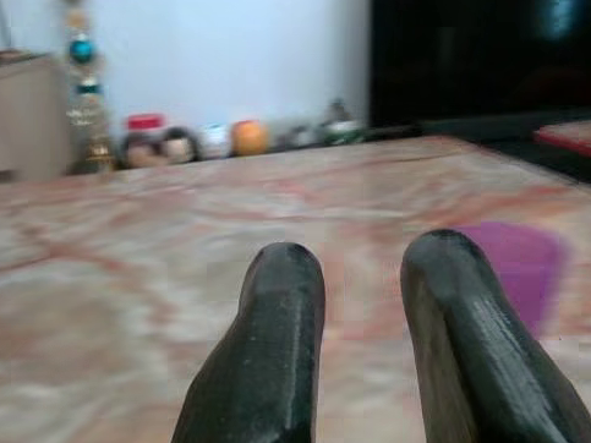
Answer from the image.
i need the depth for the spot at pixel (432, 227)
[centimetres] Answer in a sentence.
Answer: The distance from the camera to the spot at pixel (432, 227) is 54.7 cm.
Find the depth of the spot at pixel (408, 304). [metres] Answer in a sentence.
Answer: Along the camera's viewing axis, the spot at pixel (408, 304) is 0.100 m out.
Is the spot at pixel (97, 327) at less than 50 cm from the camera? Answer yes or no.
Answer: yes
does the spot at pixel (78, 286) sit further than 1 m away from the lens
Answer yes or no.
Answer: no
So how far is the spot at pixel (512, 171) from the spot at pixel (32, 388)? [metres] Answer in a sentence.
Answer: distance from the spot at pixel (512, 171) to the spot at pixel (32, 388) is roughly 0.674 m
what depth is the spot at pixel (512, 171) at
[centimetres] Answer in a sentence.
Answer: In camera coordinates, the spot at pixel (512, 171) has a depth of 74.1 cm.
